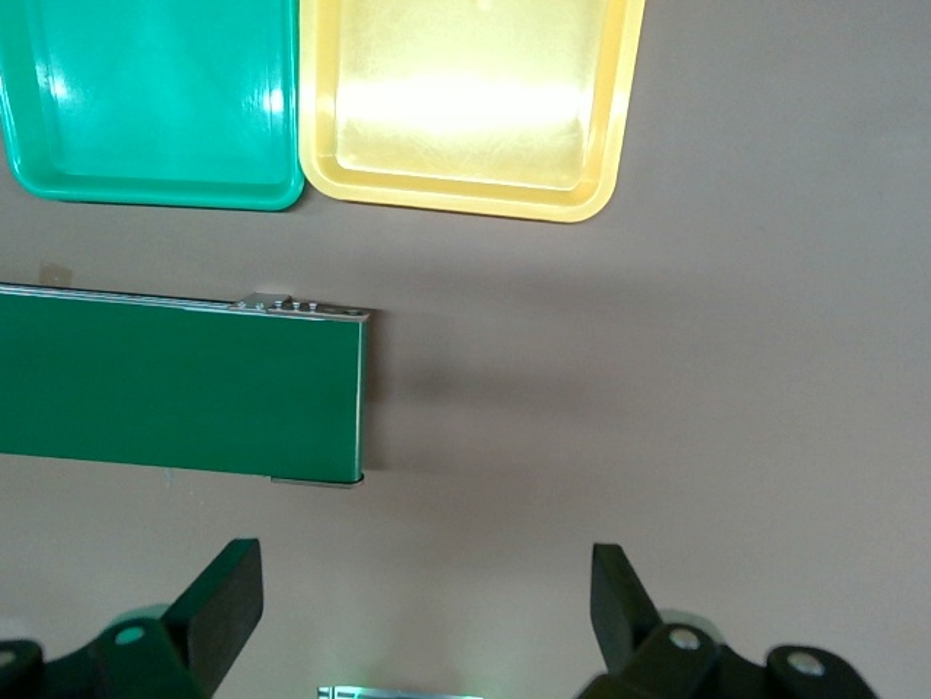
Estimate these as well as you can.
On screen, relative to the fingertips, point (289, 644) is lower.
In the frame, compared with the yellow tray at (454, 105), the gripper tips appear lower.
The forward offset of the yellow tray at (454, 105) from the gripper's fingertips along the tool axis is 34.2 centimetres.
